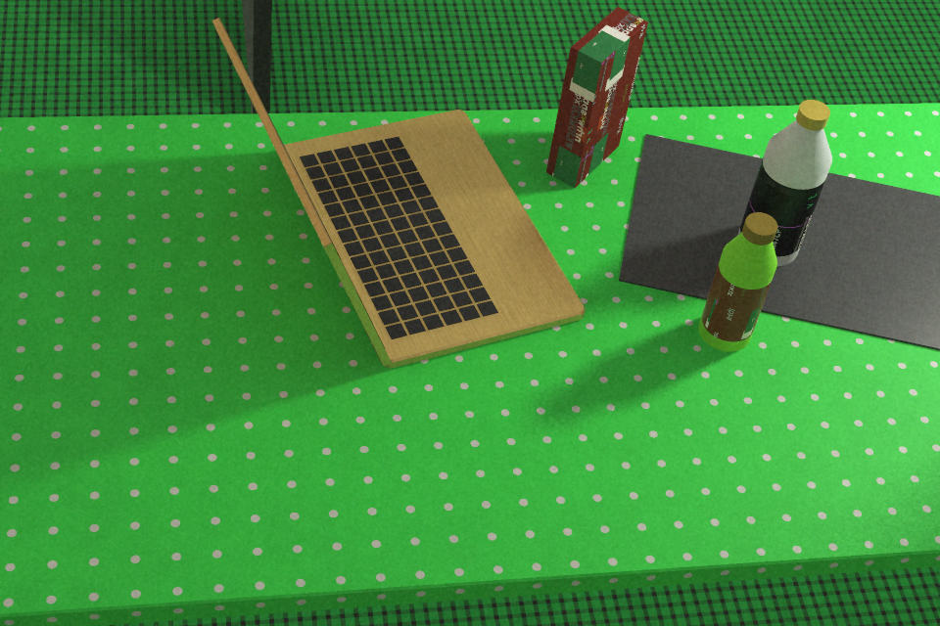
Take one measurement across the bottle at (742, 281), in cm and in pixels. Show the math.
Actual size ~ 5.1 cm
Edge pixels: (716, 273), (768, 290)
Size in the image = sqrt((768 - 716)**2 + (290 - 273)**2) = 55 px
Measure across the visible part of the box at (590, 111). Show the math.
Actual size ~ 19.1 cm
Edge pixels: (573, 187), (615, 9)
Size in the image = sqrt((615 - 573)**2 + (187 - 9)**2) = 183 px
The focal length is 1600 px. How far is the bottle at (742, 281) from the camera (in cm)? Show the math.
Depth = focal length * actual size / size in the image = 1600 * 5.1 / 55 = 148.4 cm
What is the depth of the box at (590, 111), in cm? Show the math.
Depth = focal length * actual size / size in the image = 1600 * 19.1 / 183 = 167.0 cm
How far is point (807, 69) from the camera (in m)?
3.219
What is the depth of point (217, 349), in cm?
149.5
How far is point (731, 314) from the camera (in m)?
1.524
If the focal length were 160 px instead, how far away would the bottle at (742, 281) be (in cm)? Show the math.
Depth = focal length * actual size / size in the image = 160 * 5.1 / 55 = 14.8 cm
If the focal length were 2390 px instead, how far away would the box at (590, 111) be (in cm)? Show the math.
Depth = focal length * actual size / size in the image = 2390 * 19.1 / 183 = 249.4 cm
